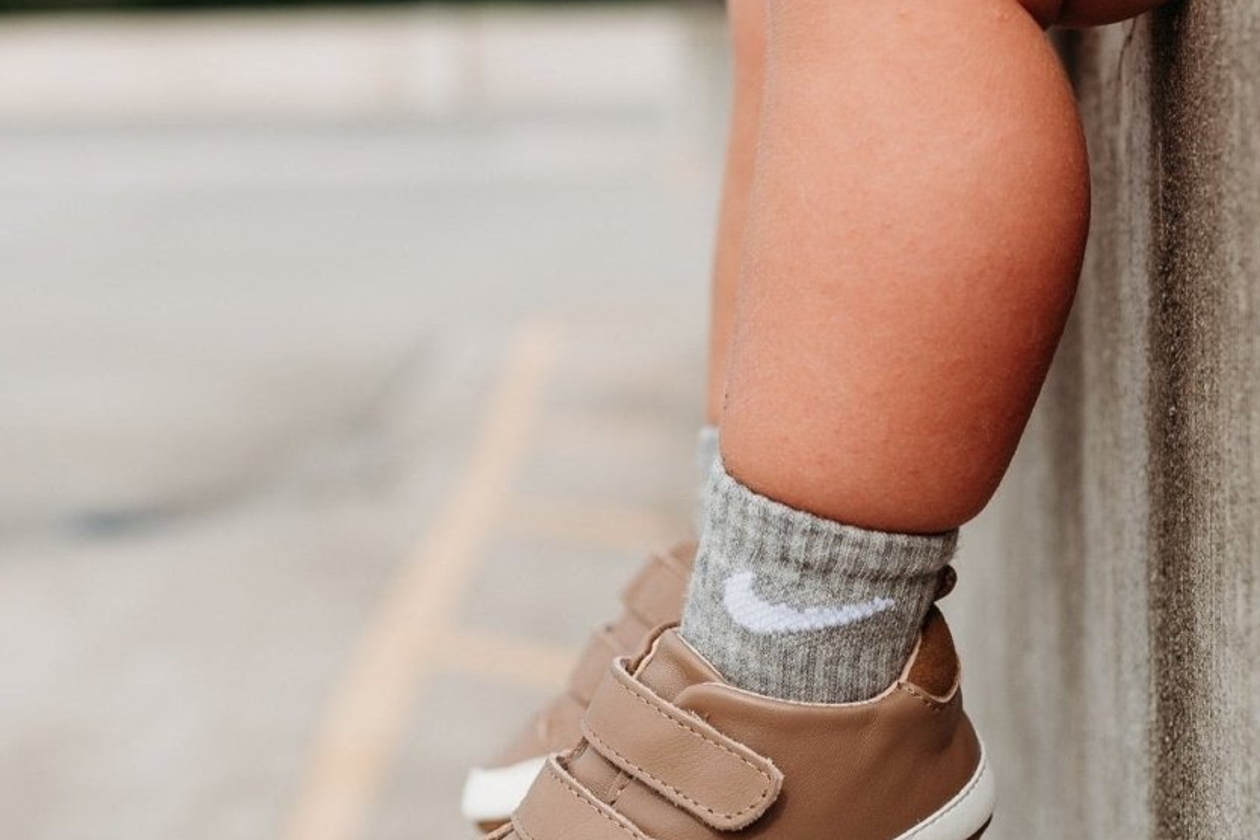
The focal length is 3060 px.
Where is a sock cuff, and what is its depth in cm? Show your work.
Location: (815, 540)
Edge pixels: (704, 514), (943, 570)
Span in the image = sqrt((943 - 704)**2 + (570 - 514)**2) = 245 px
Real span ~ 4.9 cm
Distance = focal length * real span / span in the image = 3060 * 4.9 / 245 = 61.2 cm
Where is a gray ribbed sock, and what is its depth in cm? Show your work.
Location: (806, 597)
Edge pixels: (694, 576), (922, 618)
Span in the image = sqrt((922 - 694)**2 + (618 - 576)**2) = 232 px
Real span ~ 4.7 cm
Distance = focal length * real span / span in the image = 3060 * 4.7 / 232 = 62.0 cm
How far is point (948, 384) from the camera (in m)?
0.59
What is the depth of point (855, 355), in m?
0.59
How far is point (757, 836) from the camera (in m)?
0.61
